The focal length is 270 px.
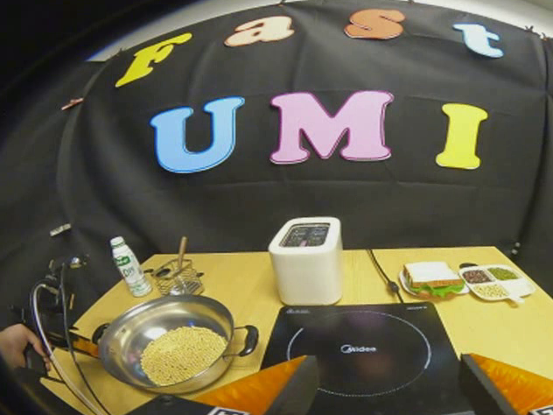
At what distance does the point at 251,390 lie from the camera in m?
0.091

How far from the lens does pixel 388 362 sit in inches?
10.22

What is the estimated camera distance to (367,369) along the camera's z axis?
256 mm

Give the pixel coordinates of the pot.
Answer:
(127,341)

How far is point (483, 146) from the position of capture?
2.050 feet

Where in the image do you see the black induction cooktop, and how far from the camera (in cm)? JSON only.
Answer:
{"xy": [359, 355], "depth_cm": 28.7}

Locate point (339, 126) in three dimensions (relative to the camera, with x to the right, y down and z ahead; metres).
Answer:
(0.156, -0.275, 0.733)

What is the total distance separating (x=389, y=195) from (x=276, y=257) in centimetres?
46.2

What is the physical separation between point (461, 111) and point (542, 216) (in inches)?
20.94

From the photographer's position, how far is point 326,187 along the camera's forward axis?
2.616 feet

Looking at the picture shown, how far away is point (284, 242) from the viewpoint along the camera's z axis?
1.649ft

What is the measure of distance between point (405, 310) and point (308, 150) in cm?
57.9

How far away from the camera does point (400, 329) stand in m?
0.318

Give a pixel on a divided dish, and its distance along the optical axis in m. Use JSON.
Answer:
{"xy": [497, 280], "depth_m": 0.403}

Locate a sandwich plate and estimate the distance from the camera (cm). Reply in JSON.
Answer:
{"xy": [430, 277], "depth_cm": 42.7}

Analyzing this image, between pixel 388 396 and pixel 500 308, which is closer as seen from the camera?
pixel 388 396

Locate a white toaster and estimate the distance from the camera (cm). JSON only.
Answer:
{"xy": [304, 260], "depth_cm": 45.5}

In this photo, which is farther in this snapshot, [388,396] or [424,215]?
[424,215]

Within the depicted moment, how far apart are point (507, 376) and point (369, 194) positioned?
74.8 centimetres

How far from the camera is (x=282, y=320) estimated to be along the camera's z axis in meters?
0.404

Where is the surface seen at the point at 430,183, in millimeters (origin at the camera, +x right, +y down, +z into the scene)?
(451, -102, 709)

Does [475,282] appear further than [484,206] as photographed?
No
